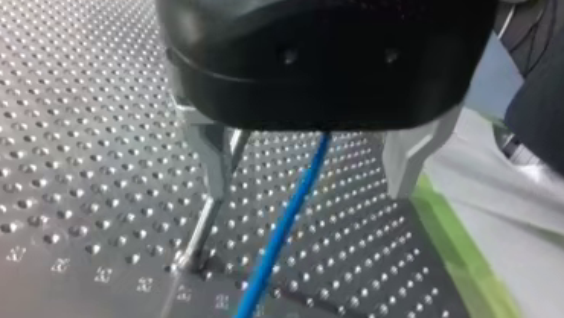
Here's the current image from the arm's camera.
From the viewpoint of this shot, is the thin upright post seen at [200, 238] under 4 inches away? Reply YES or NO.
NO
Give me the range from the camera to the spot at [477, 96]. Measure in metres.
0.981 metres, roughly.
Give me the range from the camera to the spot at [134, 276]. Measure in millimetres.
The camera is 228 millimetres from the spot at [134, 276].
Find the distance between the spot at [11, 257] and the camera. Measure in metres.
The camera is 0.208 metres from the spot at [11, 257].
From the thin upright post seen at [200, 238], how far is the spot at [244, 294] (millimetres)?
Around 39 millimetres, point to point.
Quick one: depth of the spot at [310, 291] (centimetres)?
It's 26.9 centimetres away.
